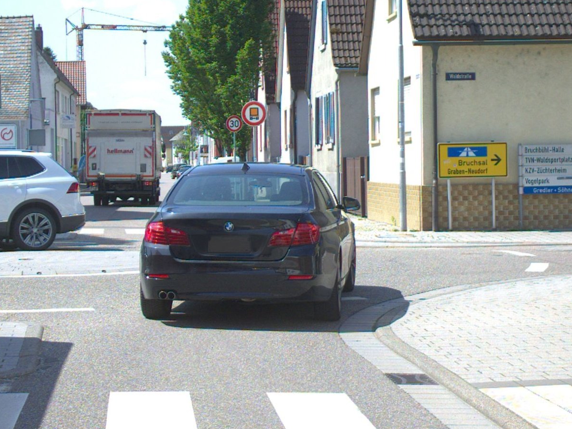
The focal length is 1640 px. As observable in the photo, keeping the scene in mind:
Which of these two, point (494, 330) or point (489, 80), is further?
point (489, 80)

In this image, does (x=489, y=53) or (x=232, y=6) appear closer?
(x=489, y=53)

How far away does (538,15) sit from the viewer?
3284 cm

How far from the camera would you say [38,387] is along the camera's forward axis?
35.9 ft

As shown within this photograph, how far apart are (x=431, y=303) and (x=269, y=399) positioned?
6730 millimetres

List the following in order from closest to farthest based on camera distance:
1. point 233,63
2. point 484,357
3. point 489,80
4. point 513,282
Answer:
1. point 484,357
2. point 513,282
3. point 489,80
4. point 233,63

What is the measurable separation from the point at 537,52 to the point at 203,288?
64.3 ft

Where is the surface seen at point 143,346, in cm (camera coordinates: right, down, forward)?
(-115, 106, 1325)

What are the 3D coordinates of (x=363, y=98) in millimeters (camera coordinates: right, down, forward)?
(2179, -3258, 46223)

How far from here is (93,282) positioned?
19.5 meters

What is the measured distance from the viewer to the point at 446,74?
3252 centimetres

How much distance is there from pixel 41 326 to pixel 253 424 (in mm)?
5430

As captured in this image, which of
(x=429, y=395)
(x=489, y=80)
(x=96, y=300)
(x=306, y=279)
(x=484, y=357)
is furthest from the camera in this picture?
(x=489, y=80)

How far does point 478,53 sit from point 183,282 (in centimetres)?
1937

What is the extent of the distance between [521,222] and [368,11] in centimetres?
1601

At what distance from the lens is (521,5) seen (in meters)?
33.0

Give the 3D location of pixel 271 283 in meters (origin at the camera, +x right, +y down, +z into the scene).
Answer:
(-0.13, 0.59, 14.19)

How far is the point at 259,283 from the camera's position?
14.1m

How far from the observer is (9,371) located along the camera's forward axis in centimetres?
1147

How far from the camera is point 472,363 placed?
12162 millimetres

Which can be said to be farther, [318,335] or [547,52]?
[547,52]

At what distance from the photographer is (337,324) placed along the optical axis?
49.1ft

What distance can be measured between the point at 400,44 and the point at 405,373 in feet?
85.3
